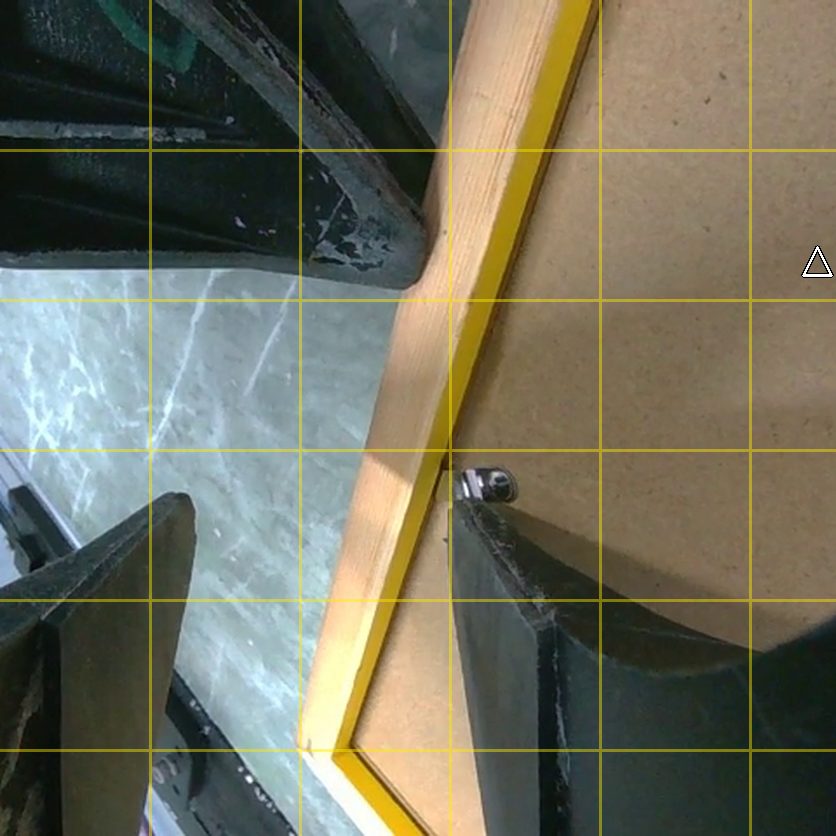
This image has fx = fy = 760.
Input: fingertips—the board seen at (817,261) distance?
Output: approximately 93 mm
